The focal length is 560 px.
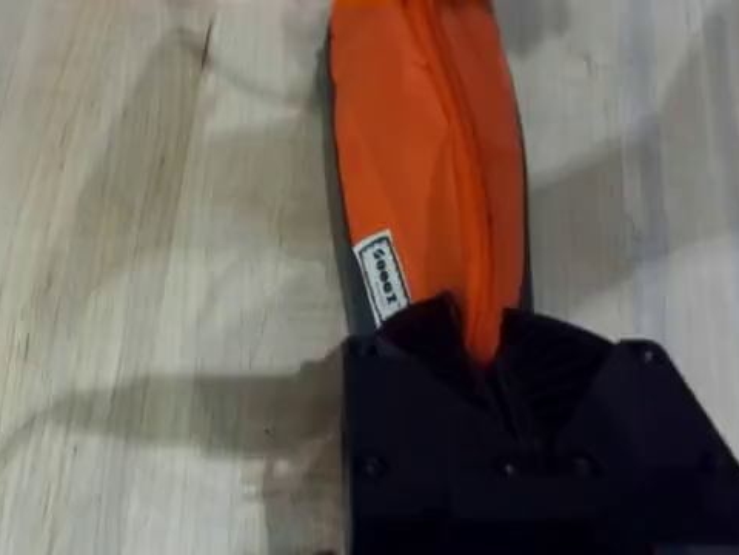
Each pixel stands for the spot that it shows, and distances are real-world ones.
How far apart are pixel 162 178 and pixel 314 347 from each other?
0.369 feet

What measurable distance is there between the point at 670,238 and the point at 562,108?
0.090 m

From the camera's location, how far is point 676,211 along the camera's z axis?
31.3 cm

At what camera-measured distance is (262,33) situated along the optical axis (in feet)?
0.986

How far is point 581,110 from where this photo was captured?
320mm

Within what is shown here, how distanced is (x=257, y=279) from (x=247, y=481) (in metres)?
0.091

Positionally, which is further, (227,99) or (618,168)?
(618,168)

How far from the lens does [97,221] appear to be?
26.0 centimetres

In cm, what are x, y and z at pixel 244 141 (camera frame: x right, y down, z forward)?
(-6.4, -6.9, 28.3)

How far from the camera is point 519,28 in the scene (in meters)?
0.328

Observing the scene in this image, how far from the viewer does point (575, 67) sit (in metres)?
0.327

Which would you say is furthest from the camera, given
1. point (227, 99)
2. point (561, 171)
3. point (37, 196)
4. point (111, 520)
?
point (561, 171)

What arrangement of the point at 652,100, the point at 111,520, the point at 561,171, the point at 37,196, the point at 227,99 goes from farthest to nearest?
1. the point at 652,100
2. the point at 561,171
3. the point at 227,99
4. the point at 37,196
5. the point at 111,520

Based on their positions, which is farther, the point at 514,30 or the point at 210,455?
the point at 514,30

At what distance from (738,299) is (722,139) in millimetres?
93

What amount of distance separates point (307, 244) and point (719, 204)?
0.741ft

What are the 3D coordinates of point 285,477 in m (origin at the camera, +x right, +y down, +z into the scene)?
(-0.037, 0.088, 0.244)

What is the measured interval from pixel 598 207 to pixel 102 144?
0.842 feet

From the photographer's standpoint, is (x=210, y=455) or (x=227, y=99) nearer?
(x=210, y=455)

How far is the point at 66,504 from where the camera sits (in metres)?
0.227

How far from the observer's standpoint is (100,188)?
0.265 metres

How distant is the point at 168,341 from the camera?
251mm

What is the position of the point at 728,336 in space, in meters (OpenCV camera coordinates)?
(0.182, 0.030, 0.297)
